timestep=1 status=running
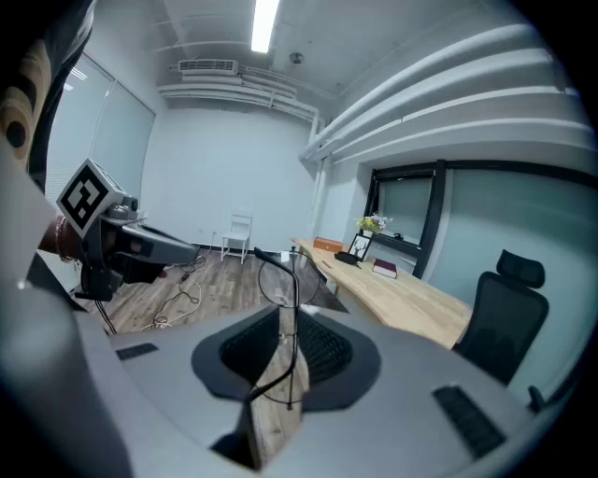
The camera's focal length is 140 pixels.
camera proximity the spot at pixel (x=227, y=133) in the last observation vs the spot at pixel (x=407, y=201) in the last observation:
the spot at pixel (x=407, y=201) in the last observation
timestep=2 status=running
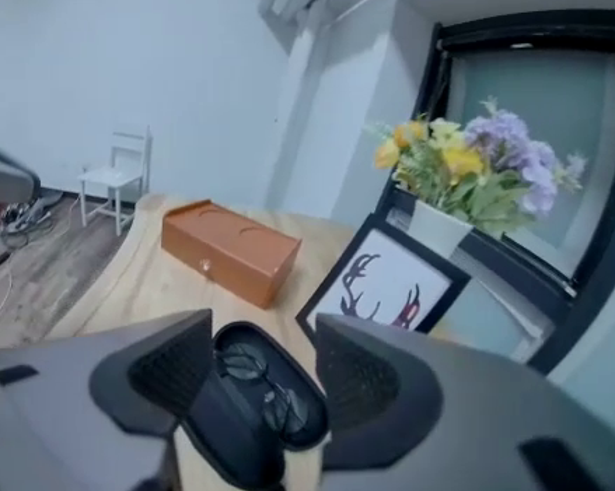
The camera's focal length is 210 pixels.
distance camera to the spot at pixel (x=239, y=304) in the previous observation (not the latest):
4.4 ft
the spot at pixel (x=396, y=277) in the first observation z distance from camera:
2.6 ft
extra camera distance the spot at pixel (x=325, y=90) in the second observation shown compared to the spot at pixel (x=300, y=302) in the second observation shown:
2.6 ft
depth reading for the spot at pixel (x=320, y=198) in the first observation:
7.5 ft
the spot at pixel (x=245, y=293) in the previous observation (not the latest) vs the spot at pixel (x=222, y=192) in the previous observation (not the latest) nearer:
the spot at pixel (x=245, y=293) in the previous observation (not the latest)
